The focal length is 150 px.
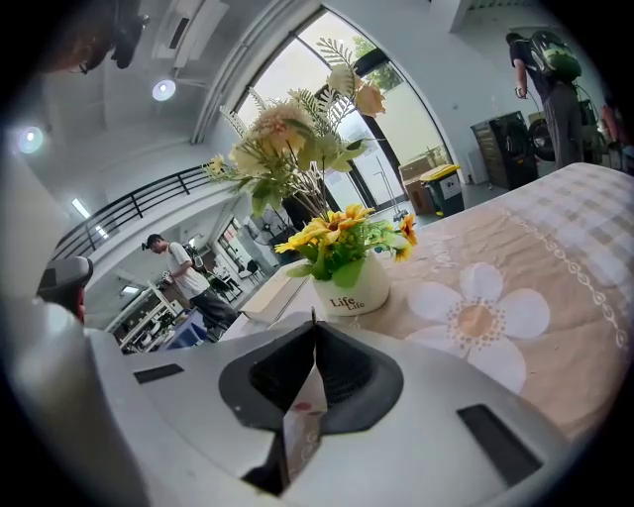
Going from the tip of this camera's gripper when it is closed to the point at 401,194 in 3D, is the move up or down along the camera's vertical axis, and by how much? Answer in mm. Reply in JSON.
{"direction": "up", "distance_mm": 1116}

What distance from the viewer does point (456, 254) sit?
0.199m

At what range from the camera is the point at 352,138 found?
2.386 m

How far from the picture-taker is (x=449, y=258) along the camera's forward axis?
20.4cm

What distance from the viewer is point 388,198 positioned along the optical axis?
2.711 m

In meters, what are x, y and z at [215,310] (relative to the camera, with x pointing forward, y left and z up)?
(1.562, 1.250, -0.749)

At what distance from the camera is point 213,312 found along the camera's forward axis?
1.549 metres

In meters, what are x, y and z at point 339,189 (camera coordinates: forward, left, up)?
(3.095, -0.482, 1.306)

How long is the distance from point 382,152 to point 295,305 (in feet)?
9.825

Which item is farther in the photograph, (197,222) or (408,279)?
(197,222)

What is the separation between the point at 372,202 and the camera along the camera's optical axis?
9.450ft

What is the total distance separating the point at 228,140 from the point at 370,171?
12.491ft

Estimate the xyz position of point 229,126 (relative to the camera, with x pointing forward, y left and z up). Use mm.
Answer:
(2934, 2313, 3263)

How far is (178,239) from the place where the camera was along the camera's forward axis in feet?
11.043

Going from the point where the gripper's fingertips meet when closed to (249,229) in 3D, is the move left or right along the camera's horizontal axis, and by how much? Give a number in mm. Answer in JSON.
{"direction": "left", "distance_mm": 1986}

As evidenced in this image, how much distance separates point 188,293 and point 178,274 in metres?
0.258

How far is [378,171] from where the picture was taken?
8.272 ft

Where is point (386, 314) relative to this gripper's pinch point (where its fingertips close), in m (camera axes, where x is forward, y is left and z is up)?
(0.100, -0.114, -0.046)

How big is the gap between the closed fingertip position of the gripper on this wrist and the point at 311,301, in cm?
24.6

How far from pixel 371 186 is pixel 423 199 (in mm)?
1196

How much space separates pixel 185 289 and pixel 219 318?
0.549 metres

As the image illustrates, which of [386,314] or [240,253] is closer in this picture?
[386,314]

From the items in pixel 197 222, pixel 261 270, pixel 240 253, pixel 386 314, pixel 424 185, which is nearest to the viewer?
pixel 386 314

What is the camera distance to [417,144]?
1.970m

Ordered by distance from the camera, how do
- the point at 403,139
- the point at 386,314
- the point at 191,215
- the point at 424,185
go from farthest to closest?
the point at 191,215 > the point at 403,139 > the point at 424,185 > the point at 386,314

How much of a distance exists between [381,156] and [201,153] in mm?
4862
